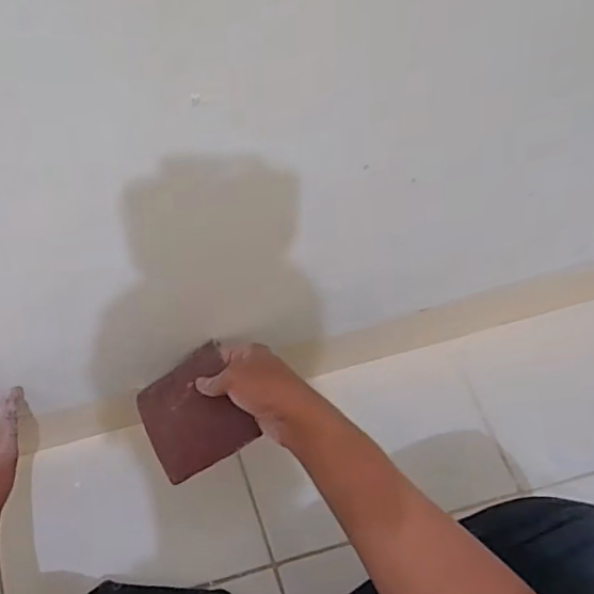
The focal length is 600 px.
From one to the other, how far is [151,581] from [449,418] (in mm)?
422

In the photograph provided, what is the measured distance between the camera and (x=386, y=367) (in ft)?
2.610

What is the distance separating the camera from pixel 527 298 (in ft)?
2.441

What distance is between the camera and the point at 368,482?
0.447 m

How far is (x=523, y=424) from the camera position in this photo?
30.47 inches

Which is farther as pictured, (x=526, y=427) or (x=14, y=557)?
(x=526, y=427)

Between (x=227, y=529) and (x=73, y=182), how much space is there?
0.403 m

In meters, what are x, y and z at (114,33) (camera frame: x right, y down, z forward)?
(-0.154, -0.214, 0.528)

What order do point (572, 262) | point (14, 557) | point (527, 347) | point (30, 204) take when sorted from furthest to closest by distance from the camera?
point (527, 347) → point (572, 262) → point (14, 557) → point (30, 204)

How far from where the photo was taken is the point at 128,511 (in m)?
0.649

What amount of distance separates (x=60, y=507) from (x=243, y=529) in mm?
218

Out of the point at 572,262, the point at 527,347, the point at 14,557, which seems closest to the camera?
the point at 14,557

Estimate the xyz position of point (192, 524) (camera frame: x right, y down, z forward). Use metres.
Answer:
(-0.118, 0.260, 0.644)

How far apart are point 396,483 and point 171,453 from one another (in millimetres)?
217

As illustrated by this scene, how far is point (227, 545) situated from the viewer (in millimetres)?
639

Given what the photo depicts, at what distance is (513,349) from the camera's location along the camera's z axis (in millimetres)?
814

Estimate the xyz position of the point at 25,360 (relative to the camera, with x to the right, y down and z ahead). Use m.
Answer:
(-0.255, 0.058, 0.530)

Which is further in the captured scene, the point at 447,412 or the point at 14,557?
the point at 447,412

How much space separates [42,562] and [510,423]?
1.933 feet

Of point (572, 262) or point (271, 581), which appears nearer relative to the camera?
point (271, 581)

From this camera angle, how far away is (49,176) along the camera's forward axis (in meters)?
0.518

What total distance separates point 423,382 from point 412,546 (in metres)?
0.392

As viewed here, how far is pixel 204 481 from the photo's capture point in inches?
26.62
